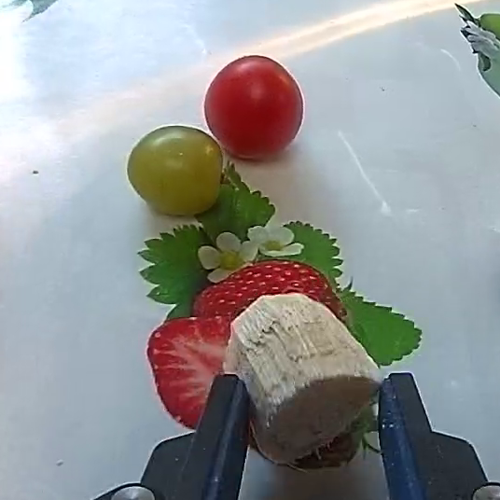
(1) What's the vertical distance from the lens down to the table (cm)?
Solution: 14.1 centimeters
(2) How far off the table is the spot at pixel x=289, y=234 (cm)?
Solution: 0.0 centimeters
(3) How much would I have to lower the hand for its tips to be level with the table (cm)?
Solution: 1.6 centimeters
